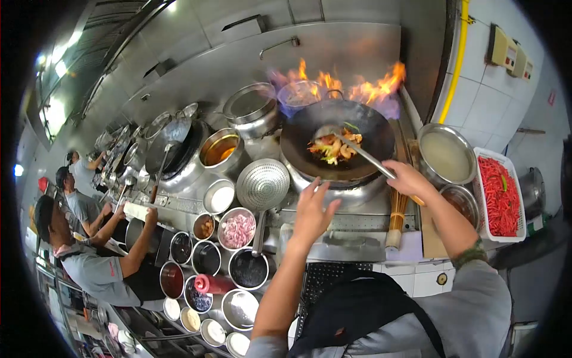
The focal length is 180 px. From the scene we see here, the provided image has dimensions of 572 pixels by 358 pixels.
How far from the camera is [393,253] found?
536 mm

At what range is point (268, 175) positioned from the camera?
0.824 metres

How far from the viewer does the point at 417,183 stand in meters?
0.370

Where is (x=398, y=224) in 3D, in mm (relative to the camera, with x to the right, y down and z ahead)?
(347, 149, 551)

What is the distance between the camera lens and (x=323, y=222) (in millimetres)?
397

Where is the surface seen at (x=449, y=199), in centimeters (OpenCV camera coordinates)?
(54.0, 6.4, 48.3)

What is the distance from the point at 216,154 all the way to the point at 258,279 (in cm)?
62.1

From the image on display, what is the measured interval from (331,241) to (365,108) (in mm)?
580

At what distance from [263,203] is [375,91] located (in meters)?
0.717

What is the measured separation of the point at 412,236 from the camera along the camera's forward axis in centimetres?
54.0

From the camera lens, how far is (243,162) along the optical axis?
0.827 m

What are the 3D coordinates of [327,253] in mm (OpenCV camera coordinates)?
(106, 255, 607)

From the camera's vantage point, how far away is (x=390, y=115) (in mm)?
683

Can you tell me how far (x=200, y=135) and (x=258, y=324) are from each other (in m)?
1.064

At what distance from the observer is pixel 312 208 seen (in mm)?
397

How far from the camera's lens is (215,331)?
1.703 ft
